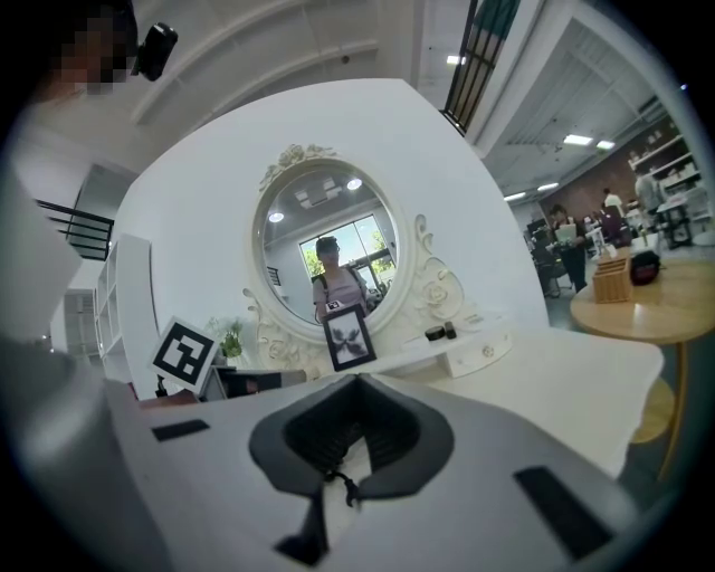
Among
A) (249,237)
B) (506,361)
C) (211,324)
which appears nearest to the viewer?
(506,361)

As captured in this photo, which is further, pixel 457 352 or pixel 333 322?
pixel 333 322

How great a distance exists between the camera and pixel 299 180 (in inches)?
21.31

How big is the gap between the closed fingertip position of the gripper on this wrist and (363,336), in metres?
0.33

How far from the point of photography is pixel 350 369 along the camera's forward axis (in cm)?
39.0

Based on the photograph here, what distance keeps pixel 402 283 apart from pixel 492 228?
359 millimetres

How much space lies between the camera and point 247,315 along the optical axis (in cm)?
49.7

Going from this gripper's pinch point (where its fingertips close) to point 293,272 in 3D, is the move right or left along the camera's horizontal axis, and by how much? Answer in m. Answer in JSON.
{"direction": "left", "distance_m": 0.203}

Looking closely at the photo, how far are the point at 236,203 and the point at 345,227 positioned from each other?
1.459 ft

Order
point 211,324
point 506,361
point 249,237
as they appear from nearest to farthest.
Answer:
point 506,361
point 211,324
point 249,237

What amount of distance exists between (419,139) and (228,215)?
30.62 inches

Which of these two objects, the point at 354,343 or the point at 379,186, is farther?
the point at 379,186

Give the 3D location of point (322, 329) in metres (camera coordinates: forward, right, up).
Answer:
(0.467, -0.104, -0.122)

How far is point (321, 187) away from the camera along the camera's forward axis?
53.2 cm

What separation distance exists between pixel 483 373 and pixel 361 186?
2.020 ft

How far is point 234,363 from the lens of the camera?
47.6 cm

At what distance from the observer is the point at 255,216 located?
510 mm

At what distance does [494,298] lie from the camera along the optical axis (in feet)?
1.39

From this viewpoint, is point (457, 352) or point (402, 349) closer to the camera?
point (457, 352)

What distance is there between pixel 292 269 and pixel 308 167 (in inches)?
14.89

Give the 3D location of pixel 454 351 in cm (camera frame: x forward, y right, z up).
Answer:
(31.8, 20.2, -13.9)

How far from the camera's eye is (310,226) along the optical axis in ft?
1.74

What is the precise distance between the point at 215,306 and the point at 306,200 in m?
0.51

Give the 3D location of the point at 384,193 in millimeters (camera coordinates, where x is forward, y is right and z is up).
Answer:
(464, 78, 276)

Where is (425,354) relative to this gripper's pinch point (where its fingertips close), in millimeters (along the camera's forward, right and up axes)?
(217, 144, -89)

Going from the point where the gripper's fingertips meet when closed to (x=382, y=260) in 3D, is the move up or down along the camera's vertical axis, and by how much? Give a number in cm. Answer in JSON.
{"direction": "up", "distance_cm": 12.7}

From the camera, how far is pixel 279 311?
485 millimetres
